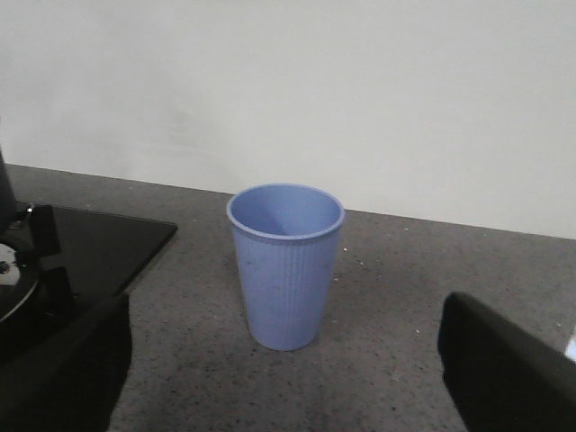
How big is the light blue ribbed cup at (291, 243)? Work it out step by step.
Actual size ≈ 12.4 cm
Edge pixels: (280, 184), (310, 341)
Apparent size = √((310 − 280)² + (341 − 184)²) = 160 px
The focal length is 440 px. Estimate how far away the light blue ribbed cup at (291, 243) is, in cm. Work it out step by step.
Depth = focal length × actual size / apparent size = 440 × 12.4 / 160 = 34.1 cm
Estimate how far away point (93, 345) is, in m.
0.083
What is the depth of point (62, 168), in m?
0.610
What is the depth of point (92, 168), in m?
0.601
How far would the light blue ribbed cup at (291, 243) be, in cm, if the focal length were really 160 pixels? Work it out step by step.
Depth = focal length × actual size / apparent size = 160 × 12.4 / 160 = 12.4 cm
